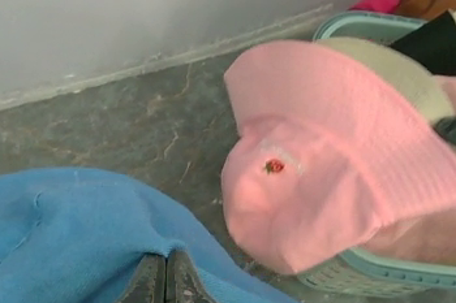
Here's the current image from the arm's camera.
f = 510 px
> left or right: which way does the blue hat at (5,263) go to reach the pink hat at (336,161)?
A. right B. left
A. right
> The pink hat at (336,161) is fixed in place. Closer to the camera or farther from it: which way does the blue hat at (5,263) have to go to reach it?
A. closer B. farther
B. farther
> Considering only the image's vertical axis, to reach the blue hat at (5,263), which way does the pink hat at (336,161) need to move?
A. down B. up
A. down
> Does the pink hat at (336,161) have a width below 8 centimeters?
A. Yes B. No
B. No
